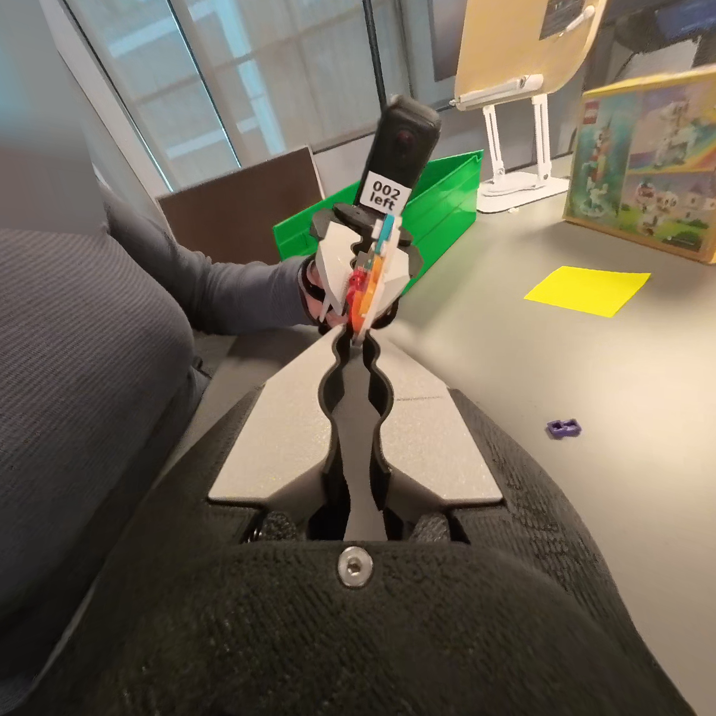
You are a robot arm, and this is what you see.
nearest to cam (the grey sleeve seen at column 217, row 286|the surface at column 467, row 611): the surface at column 467, row 611
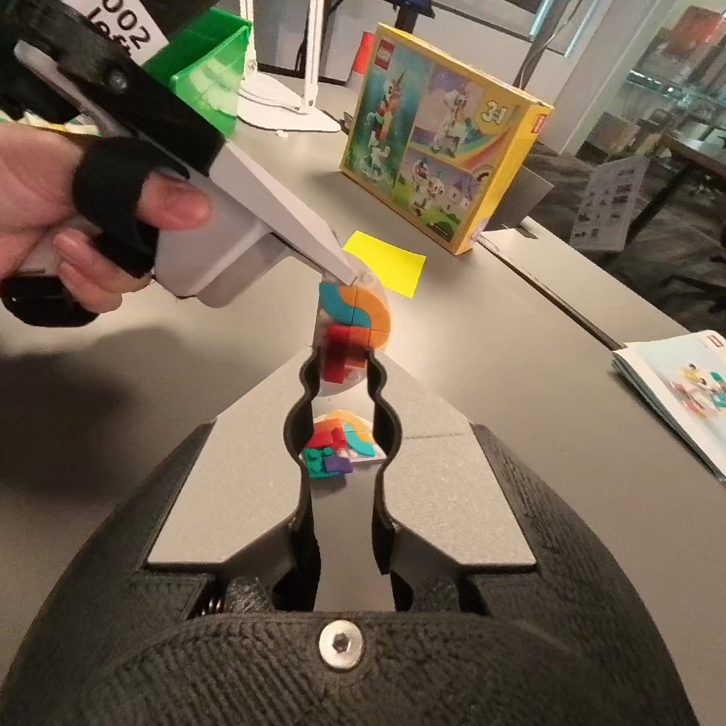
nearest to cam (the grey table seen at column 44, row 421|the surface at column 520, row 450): the grey table seen at column 44, row 421
